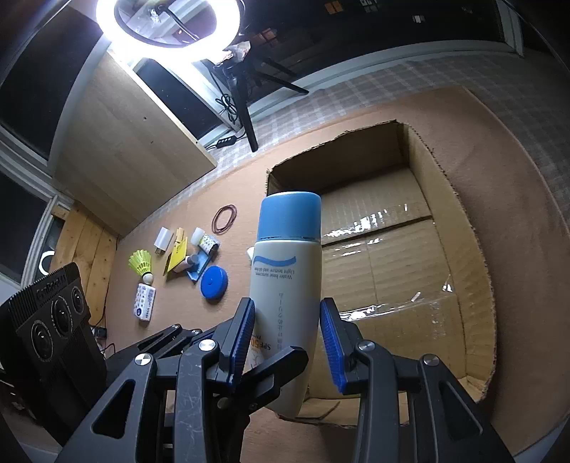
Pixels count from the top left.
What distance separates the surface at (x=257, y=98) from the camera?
Roughly 0.457 meters.
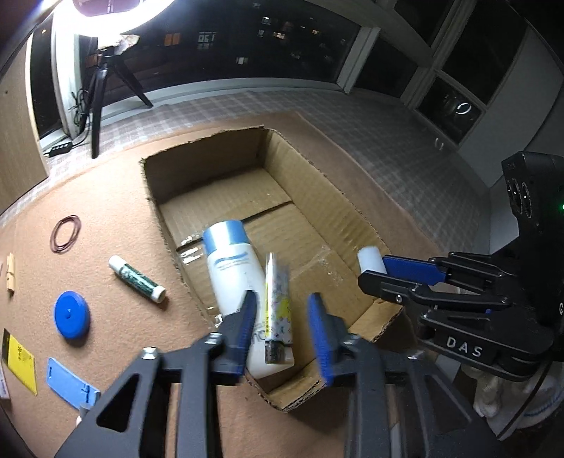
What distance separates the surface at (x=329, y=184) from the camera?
Roughly 0.227 meters.
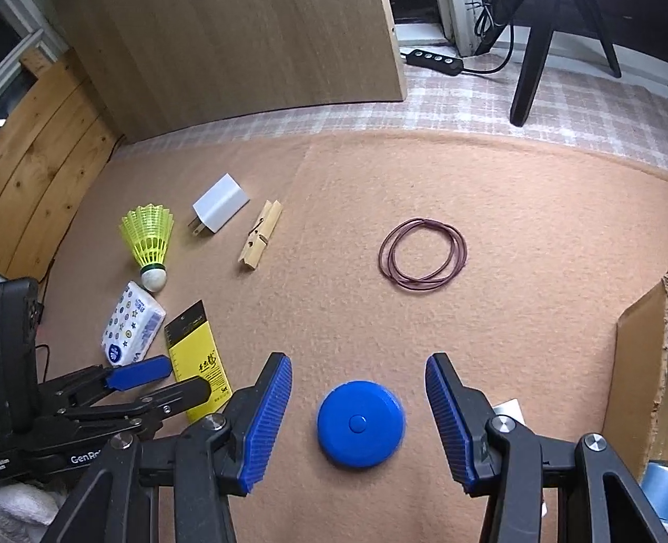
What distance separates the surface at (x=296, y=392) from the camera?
Roughly 0.199 meters.
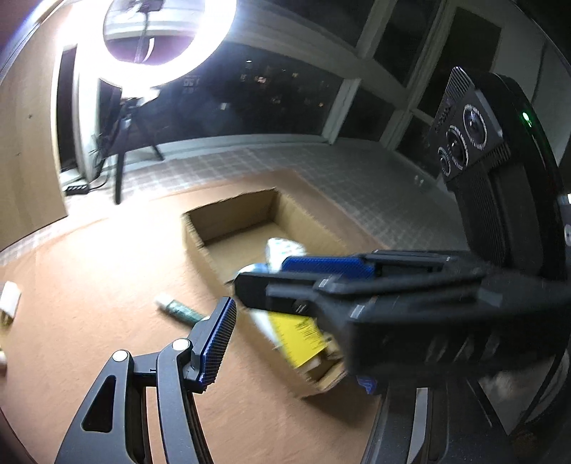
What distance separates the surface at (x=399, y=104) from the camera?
Roughly 1.056 meters.
